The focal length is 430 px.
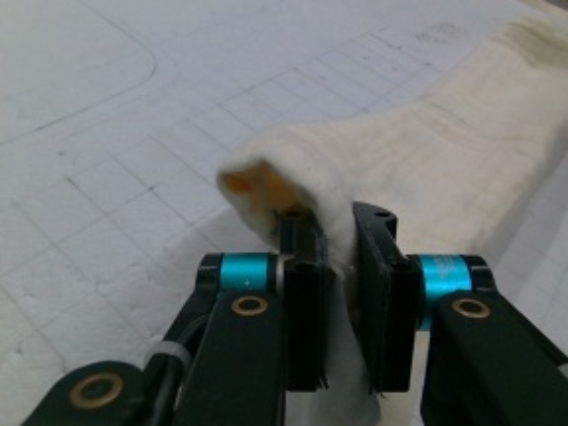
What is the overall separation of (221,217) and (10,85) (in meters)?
0.120

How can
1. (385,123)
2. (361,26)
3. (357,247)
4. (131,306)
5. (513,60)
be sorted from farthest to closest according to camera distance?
(361,26)
(513,60)
(385,123)
(131,306)
(357,247)

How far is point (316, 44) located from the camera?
0.876ft

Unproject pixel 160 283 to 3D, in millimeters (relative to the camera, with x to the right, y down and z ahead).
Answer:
(-41, 23, 143)

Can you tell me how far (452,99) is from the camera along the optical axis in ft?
0.737

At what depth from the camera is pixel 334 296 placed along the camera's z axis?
0.092 metres

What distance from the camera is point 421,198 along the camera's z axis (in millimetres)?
177

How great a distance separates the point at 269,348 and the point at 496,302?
0.132 feet

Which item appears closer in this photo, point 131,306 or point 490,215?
point 131,306

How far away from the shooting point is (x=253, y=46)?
25.3 cm

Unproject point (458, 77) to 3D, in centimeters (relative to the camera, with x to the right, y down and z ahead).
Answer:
(9.8, -7.5, 23.8)

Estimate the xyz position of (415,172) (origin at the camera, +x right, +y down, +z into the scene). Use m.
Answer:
(0.058, -0.018, 0.188)

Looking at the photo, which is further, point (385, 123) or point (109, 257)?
point (385, 123)

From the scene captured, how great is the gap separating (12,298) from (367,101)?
0.187 metres

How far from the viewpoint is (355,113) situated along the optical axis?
0.225 metres

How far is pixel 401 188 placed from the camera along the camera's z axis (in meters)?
0.181

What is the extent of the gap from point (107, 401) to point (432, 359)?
0.052m

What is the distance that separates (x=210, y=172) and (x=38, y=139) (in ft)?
0.234

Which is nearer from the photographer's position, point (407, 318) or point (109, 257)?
point (407, 318)

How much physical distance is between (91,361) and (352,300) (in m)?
0.079

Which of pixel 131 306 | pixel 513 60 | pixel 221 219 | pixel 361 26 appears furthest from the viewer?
pixel 361 26

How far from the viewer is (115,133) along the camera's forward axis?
0.187 metres

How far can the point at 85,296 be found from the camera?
136 millimetres
